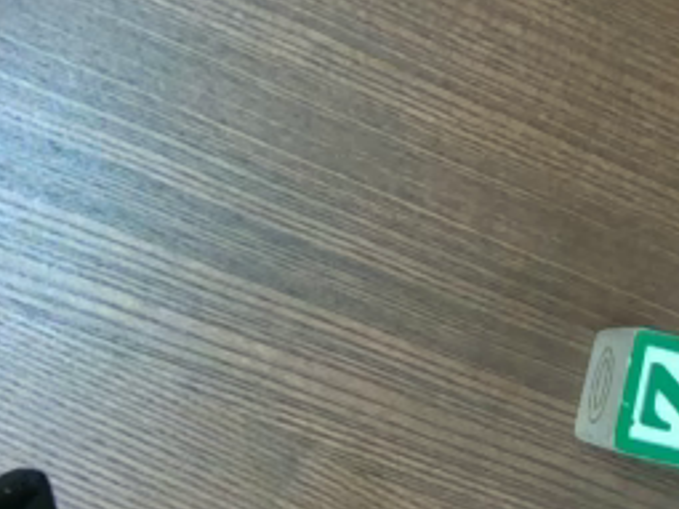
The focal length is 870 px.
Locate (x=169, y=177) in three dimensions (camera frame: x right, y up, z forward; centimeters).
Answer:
(-4.3, 2.0, 23.7)

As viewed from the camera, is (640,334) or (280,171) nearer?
(640,334)

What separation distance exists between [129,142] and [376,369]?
88mm

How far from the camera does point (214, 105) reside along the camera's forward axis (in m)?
0.240

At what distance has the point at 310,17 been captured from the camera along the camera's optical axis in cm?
24.5

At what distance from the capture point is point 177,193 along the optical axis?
0.236 m

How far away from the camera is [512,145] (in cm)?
24.1

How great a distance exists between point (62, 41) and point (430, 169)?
10.3cm

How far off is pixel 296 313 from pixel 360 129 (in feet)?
0.174

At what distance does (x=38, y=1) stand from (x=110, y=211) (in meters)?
0.060

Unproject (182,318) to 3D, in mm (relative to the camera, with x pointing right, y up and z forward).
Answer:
(-39, -16, 232)

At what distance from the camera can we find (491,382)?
233mm

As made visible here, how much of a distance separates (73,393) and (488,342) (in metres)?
0.106

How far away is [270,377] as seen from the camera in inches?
9.10

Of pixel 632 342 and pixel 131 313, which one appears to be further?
pixel 131 313

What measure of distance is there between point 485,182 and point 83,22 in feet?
0.380

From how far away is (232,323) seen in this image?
0.232 meters

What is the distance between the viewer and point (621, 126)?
242mm

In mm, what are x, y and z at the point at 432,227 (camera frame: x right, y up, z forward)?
(26, 7, 237)

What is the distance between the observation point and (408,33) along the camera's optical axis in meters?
0.245

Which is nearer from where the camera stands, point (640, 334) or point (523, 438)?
point (640, 334)
